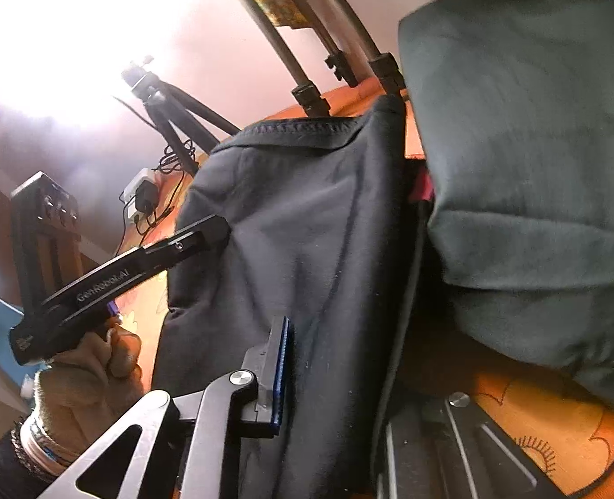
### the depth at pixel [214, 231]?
Approximately 16.8 cm

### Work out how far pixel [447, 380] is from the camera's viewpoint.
Approximately 9.9 cm

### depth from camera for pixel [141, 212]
Approximately 49.1 cm

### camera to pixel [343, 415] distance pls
Approximately 6.8 cm

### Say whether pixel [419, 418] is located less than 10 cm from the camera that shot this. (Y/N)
Y

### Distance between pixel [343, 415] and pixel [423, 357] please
Approximately 6.0 cm

